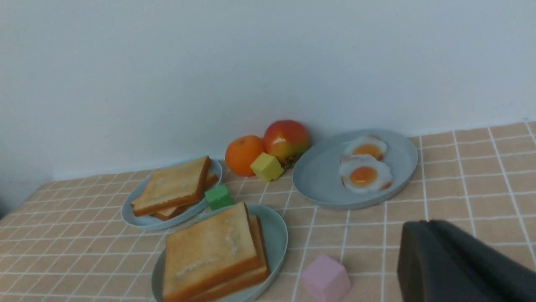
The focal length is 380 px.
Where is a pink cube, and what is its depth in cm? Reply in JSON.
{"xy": [324, 277], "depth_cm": 39.2}
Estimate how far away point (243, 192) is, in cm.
63.1
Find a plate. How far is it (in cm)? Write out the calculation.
Position in the image: (315, 173)
Edge pixels: (294, 185), (417, 154)
Span in pixels = √((417 − 294)² + (185 − 154)²) = 127 px
Actual span ≈ 18.3 cm
Depth = focal length × actual span / span in pixels = 380 × 18.3 / 127 = 54.8 cm
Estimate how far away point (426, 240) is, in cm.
9.3
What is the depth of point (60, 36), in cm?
68.3
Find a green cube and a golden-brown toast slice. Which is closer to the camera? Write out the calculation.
Green cube: at (218, 197), depth ≈ 58.0 cm
Golden-brown toast slice: at (211, 251), depth ≈ 46.6 cm
Comparison: 46.6 < 58.0
Answer: golden-brown toast slice
